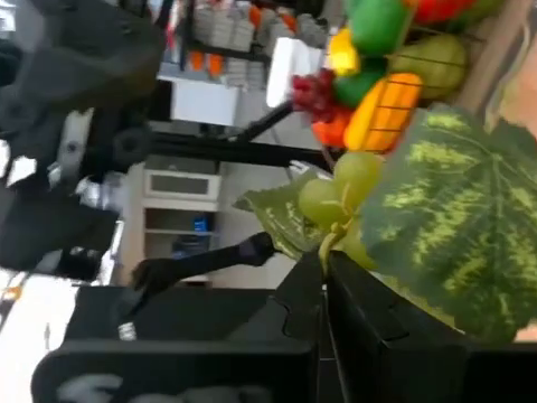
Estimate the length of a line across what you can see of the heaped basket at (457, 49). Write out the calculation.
Physical size ≈ 18.5 cm
Edges: (337, 76), (511, 76)
Size in the image = 511 − 337 = 174 px
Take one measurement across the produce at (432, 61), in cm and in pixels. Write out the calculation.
Physical size ≈ 7.4 cm
Edges: (414, 44), (458, 85)
Size in the image = √((458 − 414)² + (85 − 44)²) = 60 px
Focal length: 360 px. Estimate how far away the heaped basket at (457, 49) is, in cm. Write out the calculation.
Depth = focal length × physical size ÷ size in the image = 360 × 18.5 ÷ 174 = 38.3 cm
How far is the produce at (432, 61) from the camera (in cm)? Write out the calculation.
Depth = focal length × physical size ÷ size in the image = 360 × 7.4 ÷ 60 = 44.4 cm
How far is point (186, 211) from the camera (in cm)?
598.7
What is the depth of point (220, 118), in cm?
576.6
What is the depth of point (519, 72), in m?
0.367
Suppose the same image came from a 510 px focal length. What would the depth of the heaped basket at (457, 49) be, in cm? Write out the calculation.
Depth = focal length × physical size ÷ size in the image = 510 × 18.5 ÷ 174 = 54.2 cm
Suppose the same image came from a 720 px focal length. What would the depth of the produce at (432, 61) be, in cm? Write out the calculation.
Depth = focal length × physical size ÷ size in the image = 720 × 7.4 ÷ 60 = 88.8 cm
